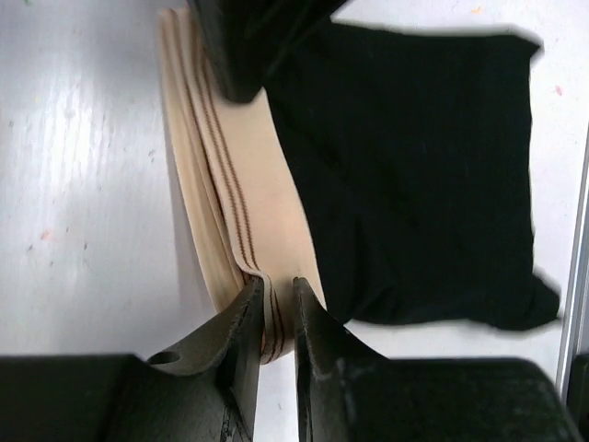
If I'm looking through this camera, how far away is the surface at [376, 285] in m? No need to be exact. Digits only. 0.18
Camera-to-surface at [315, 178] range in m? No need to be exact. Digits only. 0.17
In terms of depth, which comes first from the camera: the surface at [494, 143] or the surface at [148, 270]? surface at [148, 270]
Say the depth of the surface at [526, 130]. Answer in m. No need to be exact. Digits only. 0.25
